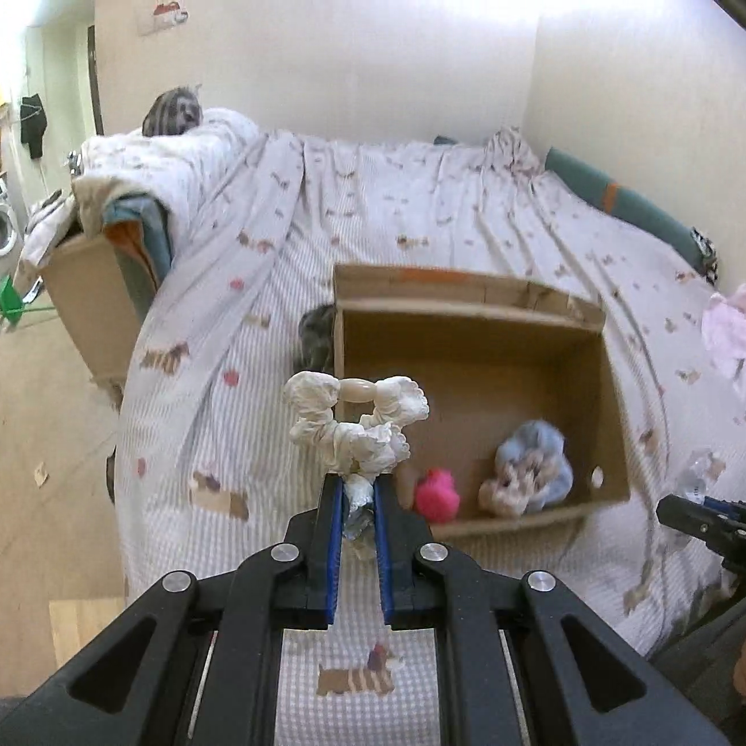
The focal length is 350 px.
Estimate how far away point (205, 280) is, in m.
0.501
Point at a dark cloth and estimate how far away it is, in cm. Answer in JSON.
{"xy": [315, 339], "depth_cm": 40.6}
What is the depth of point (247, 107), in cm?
115.7
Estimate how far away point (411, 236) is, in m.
0.690
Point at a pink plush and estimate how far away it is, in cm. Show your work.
Position in the image: (437, 497)
Edges: (412, 504), (456, 490)
Span in pixels = √((456 - 412)² + (504 - 490)²) = 46 px
True span ≈ 4.3 cm
Depth = focal length · true span / span in pixels = 350 · 4.3 / 46 = 32.7 cm
